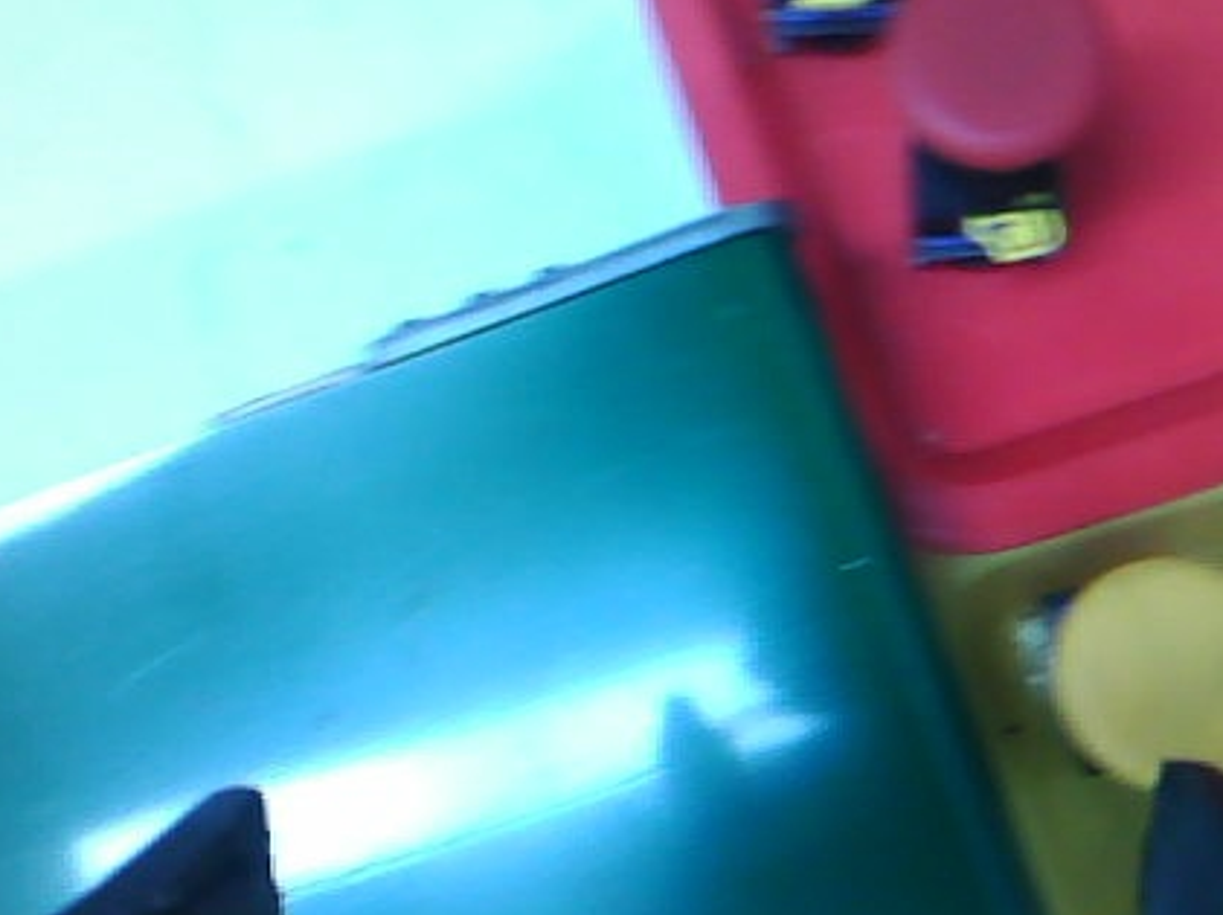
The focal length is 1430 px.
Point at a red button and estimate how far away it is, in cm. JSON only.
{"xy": [997, 33], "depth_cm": 24.2}
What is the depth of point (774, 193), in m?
0.295
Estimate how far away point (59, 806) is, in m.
0.256
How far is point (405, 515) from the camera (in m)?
0.254
